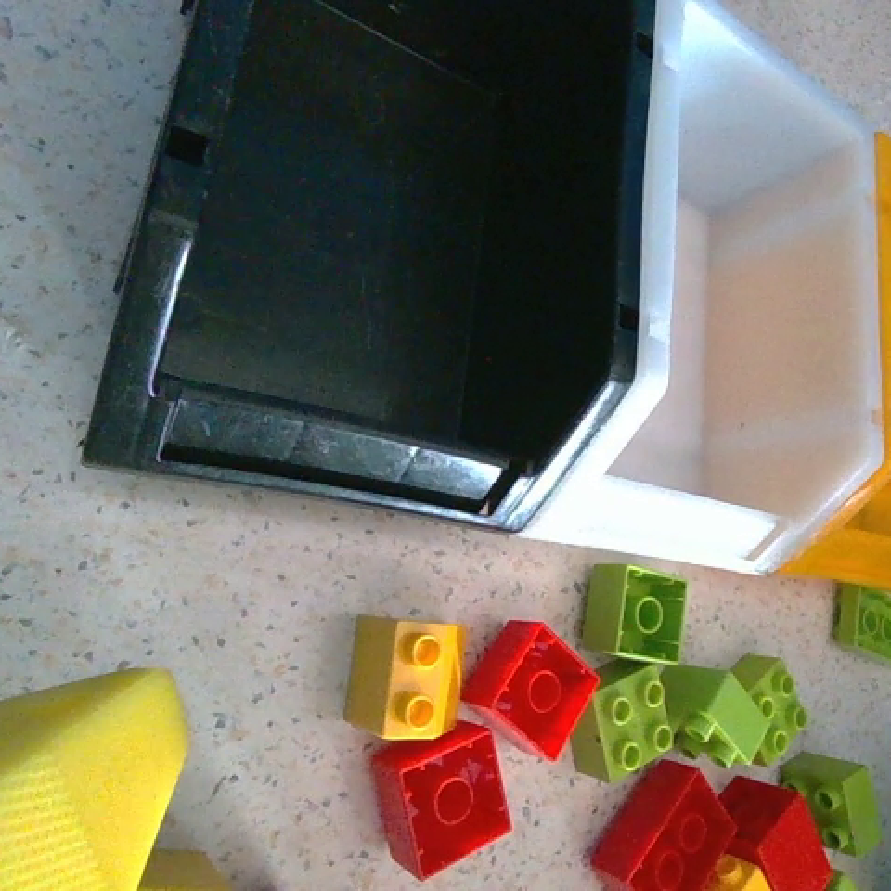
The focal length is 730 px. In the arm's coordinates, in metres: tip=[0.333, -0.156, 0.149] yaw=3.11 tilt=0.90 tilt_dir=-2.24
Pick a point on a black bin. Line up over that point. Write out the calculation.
Black bin: pixel (362, 223)
Where the gripper would land: (246, 646)
Gap right in the picture ≈ 0.024 m
Gap up in the picture ≈ 0.135 m
Picture right, in the arm's axes = (cos(yaw), sin(yaw)) = (cos(3.11), sin(3.11)) = (-1.000, 0.032)
Picture up, in the arm's axes = (-sin(yaw), cos(yaw)) = (-0.032, -1.000)
Move = gap right × picture right + gap up × picture up = 0.024 × (-1.000, 0.032) + 0.135 × (-0.032, -1.000) = (-0.028, -0.134) m
Target = tip + move = (0.333, -0.156) + (-0.028, -0.134) = (0.305, -0.290) m
Length of the move = √((-0.028)² + (-0.134)²) = 0.137 m
Already lined up (within 0.02 m)? 0.137 ≥ 0.02, so no
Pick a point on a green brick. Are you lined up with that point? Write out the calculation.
Green brick: pixel (637, 613)
Where the gripper would land: (246, 646)
Gap right in the picture ≈ 0.127 m
Gap up in the picture ≈ 0.010 m
Picture right, in the arm's axes = (cos(yaw), sin(yaw)) = (cos(3.11), sin(3.11)) = (-1.000, 0.032)
Picture up, in the arm's axes = (-sin(yaw), cos(yaw)) = (-0.032, -1.000)
Move = gap right × picture right + gap up × picture up = 0.127 × (-1.000, 0.032) + 0.010 × (-0.032, -1.000) = (-0.127, -0.006) m
Target = tip + move = (0.333, -0.156) + (-0.127, -0.006) = (0.206, -0.162) m
Length of the move = √((-0.127)² + (-0.006)²) = 0.127 m
Lined up (within 0.02 m)? 0.127 ≥ 0.02, so no
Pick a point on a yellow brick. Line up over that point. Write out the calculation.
Yellow brick: pixel (405, 674)
Where the gripper would land: (246, 646)
Gap right in the picture ≈ 0.035 m
Gap up in the picture ≈ -0.007 m
Picture right, in the arm's axes = (cos(yaw), sin(yaw)) = (cos(3.11), sin(3.11)) = (-1.000, 0.032)
Picture up, in the arm's axes = (-sin(yaw), cos(yaw)) = (-0.032, -1.000)
Move = gap right × picture right + gap up × picture up = 0.035 × (-1.000, 0.032) + (-0.007) × (-0.032, -1.000) = (-0.035, 0.008) m
Target = tip + move = (0.333, -0.156) + (-0.035, 0.008) = (0.298, -0.148) m
Length of the move = √((-0.035)² + 0.008²) = 0.036 m
Already lined up (within 0.02 m)? 0.036 ≥ 0.02, so no
